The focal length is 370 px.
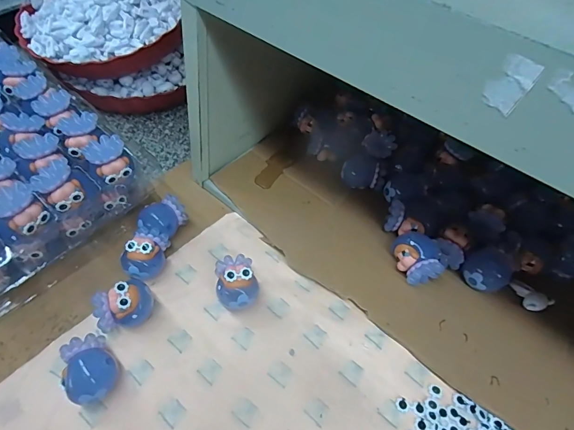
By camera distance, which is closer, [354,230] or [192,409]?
[192,409]

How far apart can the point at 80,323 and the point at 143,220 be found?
11.5 centimetres

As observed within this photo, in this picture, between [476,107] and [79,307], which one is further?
[79,307]

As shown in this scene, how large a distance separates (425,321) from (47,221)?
367 mm

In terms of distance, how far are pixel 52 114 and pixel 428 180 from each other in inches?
16.50

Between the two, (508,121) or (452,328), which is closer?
(508,121)

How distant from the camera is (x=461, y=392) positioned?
34.7 centimetres

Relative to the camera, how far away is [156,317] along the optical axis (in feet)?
1.151

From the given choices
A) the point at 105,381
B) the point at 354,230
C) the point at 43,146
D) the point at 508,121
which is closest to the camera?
the point at 508,121

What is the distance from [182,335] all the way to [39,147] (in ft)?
0.735

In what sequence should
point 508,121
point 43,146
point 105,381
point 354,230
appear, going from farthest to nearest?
1. point 354,230
2. point 43,146
3. point 105,381
4. point 508,121

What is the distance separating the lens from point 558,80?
18.0cm

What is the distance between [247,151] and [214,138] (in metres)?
0.078

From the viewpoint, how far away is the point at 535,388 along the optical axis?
0.354 m

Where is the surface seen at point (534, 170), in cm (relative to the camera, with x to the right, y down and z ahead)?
(13.0, -2.4, 20.9)

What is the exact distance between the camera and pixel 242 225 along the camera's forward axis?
0.429 metres

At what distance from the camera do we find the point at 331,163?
19.00 inches

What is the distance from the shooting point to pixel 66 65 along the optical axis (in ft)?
1.385

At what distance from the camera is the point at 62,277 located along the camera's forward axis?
0.359 metres

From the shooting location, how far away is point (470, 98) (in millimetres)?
208

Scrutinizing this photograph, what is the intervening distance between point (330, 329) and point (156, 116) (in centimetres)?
38.0

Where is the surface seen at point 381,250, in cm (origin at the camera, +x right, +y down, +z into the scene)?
(10.1, 3.8, 41.4)

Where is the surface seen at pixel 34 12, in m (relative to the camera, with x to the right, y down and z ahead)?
(-0.328, -0.264, 0.457)
